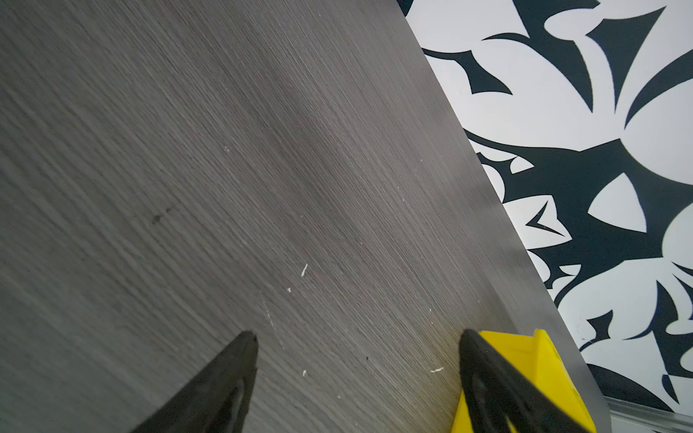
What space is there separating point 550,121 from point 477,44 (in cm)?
17.1

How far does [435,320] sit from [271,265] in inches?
8.02

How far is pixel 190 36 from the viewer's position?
178 millimetres

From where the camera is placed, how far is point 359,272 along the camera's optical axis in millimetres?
226

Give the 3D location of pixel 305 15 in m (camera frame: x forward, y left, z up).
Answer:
(0.260, 0.050, 0.196)

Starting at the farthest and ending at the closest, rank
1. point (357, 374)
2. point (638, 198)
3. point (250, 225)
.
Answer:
point (638, 198), point (357, 374), point (250, 225)

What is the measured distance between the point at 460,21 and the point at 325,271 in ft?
1.408

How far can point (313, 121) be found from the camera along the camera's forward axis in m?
0.234

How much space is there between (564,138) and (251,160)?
497 millimetres

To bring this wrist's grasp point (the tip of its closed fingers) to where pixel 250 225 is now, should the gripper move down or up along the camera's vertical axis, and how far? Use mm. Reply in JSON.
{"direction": "up", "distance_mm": 41}

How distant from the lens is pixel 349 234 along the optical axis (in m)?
0.230

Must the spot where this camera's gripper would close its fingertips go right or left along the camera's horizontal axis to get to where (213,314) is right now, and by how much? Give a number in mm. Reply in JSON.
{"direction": "left", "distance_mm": 85}

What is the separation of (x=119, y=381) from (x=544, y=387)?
393 mm

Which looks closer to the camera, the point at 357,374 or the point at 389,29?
the point at 357,374

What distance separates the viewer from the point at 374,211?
0.844 ft

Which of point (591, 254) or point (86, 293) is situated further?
point (591, 254)

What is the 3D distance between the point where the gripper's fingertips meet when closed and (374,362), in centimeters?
14.5

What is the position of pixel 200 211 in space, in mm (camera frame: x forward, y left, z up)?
(157, 98, -1)

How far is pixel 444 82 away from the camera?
446mm

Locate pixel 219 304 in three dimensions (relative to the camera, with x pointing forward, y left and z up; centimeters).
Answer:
(15.2, 8.3, -5.5)

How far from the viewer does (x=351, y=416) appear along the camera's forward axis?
19.1 centimetres

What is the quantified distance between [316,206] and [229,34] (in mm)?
150

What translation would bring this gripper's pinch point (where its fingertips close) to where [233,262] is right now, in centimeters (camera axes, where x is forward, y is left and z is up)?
(6.9, 7.9, 1.8)

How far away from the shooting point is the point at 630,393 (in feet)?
2.120

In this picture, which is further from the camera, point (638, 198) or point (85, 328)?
point (638, 198)

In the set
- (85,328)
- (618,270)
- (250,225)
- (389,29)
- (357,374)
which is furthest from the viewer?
(618,270)

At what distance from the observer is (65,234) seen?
11.9cm
